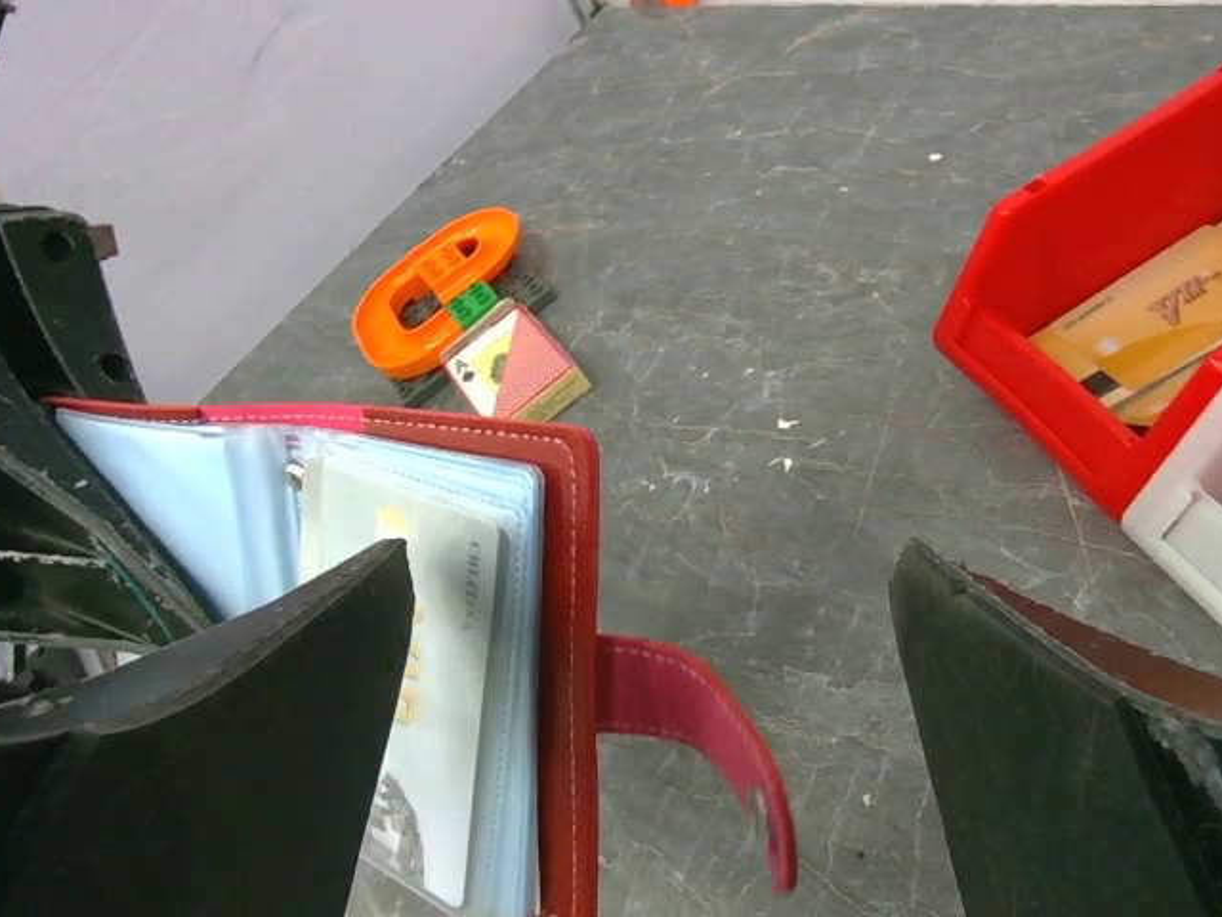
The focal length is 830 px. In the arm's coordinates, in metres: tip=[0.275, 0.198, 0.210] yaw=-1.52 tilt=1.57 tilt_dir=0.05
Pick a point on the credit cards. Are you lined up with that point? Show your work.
Credit cards: at (438, 707)
Going straight down, the gripper lands at: (870, 835)
Gap right in the image ≈ -0.051 m
Gap up in the image ≈ -0.016 m, after correcting for the viewing angle (in raw pixels, the point is above the landing spot)
Image right, in the arm's axes = (cos(yaw), sin(yaw)) = (cos(-1.52), sin(-1.52)) = (0.051, -0.999)
Image up, in the arm's axes = (-sin(yaw), cos(yaw)) = (0.999, 0.051)
Move = gap right × image right + gap up × image up = -0.051 × (0.051, -0.999) + (-0.016) × (0.999, 0.051) = (-0.019, 0.050) m
New position = tip + move = (0.275, 0.198) + (-0.019, 0.050) = (0.256, 0.248) m
Length of the move = √((-0.019)² + 0.050²) = 0.053 m
Lined up (within 0.02 m)? 0.053 ≥ 0.02, so no
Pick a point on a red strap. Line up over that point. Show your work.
Red strap: at (695, 715)
Going straight down, the gripper lands at: (870, 835)
Gap right in the image ≈ 0.000 m
Gap up in the image ≈ -0.022 m, after correcting for the viewing angle (in raw pixels, the point is above the landing spot)
Image right, in the arm's axes = (cos(yaw), sin(yaw)) = (cos(-1.52), sin(-1.52)) = (0.051, -0.999)
Image up, in the arm's axes = (-sin(yaw), cos(yaw)) = (0.999, 0.051)
Move = gap right × image right + gap up × image up = 0.000 × (0.051, -0.999) + (-0.022) × (0.999, 0.051) = (-0.022, -0.001) m
New position = tip + move = (0.275, 0.198) + (-0.022, -0.001) = (0.253, 0.197) m
Length of the move = √((-0.022)² + (-0.001)²) = 0.022 m
Already lined up (within 0.02 m)? 0.022 ≥ 0.02, so no
